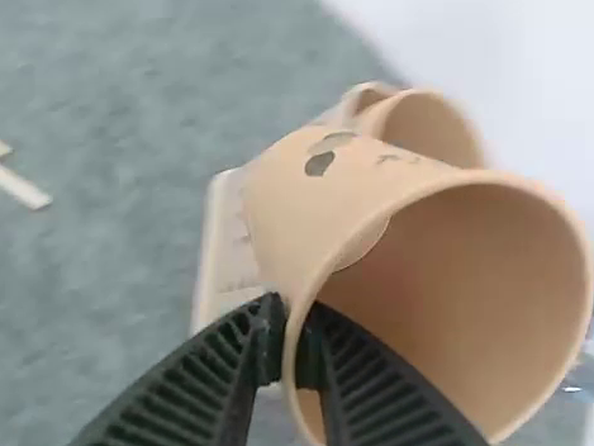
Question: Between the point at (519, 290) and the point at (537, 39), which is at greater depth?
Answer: the point at (537, 39)

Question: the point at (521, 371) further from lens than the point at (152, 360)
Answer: no

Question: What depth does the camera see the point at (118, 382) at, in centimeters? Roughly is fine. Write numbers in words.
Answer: thirty-four centimetres

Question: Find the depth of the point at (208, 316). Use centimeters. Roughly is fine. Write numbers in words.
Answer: thirty-six centimetres

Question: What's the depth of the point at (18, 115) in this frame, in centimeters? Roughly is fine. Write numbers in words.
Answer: thirty-three centimetres

